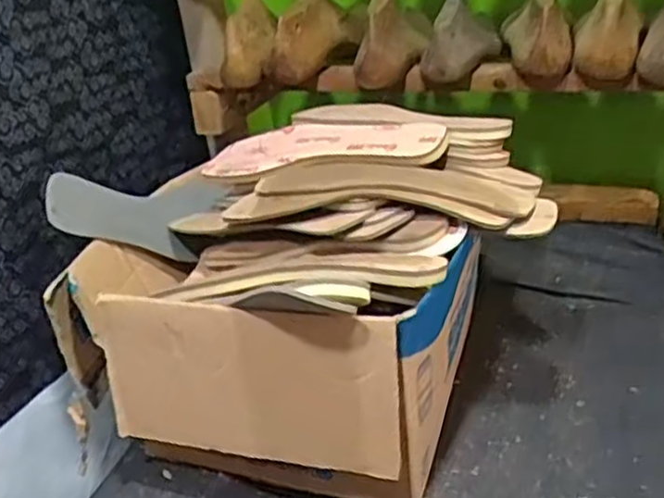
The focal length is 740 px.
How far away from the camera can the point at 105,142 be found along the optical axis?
2.880 feet

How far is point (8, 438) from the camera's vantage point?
29.17 inches

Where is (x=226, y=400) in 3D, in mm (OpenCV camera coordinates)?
(-76, 109, 532)

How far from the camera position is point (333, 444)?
0.52m

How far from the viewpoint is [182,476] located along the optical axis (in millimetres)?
610

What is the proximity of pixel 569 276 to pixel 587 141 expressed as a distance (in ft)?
1.10

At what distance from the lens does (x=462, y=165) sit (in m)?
0.63

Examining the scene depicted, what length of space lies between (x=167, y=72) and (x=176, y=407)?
0.57 metres

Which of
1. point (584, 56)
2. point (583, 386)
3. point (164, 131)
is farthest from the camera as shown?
point (164, 131)

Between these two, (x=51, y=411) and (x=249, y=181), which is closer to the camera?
(x=249, y=181)

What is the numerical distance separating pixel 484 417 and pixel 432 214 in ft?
0.63

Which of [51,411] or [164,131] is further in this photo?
[164,131]

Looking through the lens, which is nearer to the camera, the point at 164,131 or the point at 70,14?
the point at 70,14

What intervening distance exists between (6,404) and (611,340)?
602mm

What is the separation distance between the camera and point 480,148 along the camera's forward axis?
63.9 cm

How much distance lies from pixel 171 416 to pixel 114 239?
20.6 centimetres

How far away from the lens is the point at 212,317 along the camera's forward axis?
1.696ft

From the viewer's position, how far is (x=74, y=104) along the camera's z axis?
0.82 metres

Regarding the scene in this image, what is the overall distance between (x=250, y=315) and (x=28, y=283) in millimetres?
362

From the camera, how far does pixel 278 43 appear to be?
0.81 m

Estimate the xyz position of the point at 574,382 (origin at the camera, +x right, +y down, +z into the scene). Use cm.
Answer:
(21.5, 11.9, 66.7)

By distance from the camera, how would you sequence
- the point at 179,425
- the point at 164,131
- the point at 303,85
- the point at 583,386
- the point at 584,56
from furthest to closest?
the point at 164,131 → the point at 303,85 → the point at 584,56 → the point at 583,386 → the point at 179,425

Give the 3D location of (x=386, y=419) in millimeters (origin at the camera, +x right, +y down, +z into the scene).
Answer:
(37, 115, 499)
